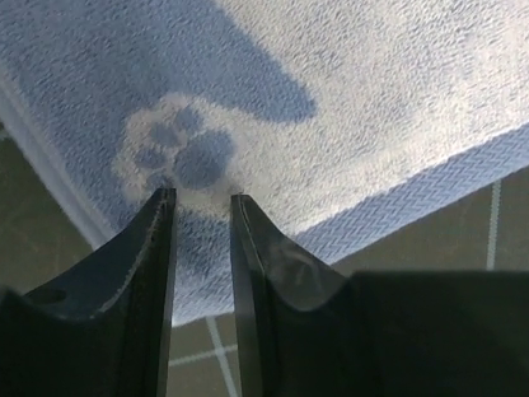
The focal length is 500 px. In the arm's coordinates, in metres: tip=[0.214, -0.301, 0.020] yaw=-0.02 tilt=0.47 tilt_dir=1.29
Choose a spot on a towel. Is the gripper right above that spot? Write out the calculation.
Towel: at (346, 31)
Spot straight below the gripper: (200, 199)
Gap right in the picture ≈ 0.040 m
Gap up in the picture ≈ 0.051 m
Picture right, in the arm's axes = (cos(yaw), sin(yaw)) = (cos(-0.02), sin(-0.02)) = (1.000, -0.020)
Picture up, in the arm's axes = (-sin(yaw), cos(yaw)) = (0.020, 1.000)
Move = gap right × picture right + gap up × picture up = 0.040 × (1.000, -0.020) + 0.051 × (0.020, 1.000) = (0.041, 0.050) m
Goal = tip + move = (0.214, -0.301) + (0.041, 0.050) = (0.255, -0.251) m
Distance to move = √(0.041² + 0.050²) = 0.065 m
Lined up (within 0.02 m)? 0.065 ≥ 0.02, so no
